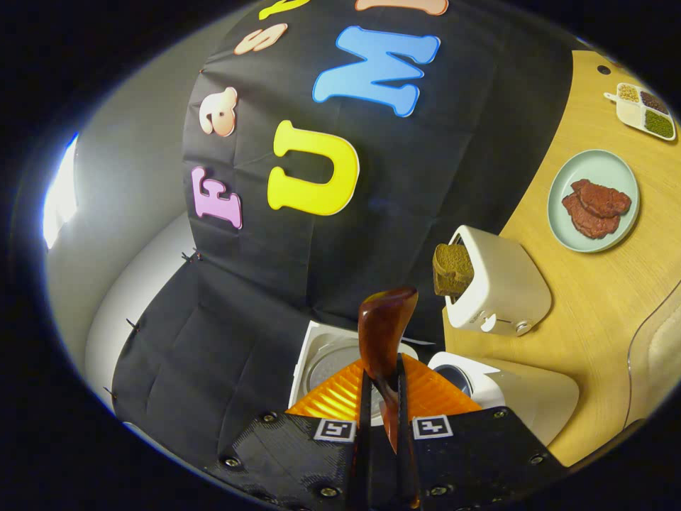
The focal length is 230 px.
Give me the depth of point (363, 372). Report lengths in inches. That's 4.3 in.
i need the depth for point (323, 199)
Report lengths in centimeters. Looks like 70.8 cm.
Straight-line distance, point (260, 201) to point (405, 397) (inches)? It's about 32.9 in.
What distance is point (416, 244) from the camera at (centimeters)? Estimated at 70.6 cm.
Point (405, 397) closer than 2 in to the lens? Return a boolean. False
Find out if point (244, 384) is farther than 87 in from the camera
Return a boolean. False
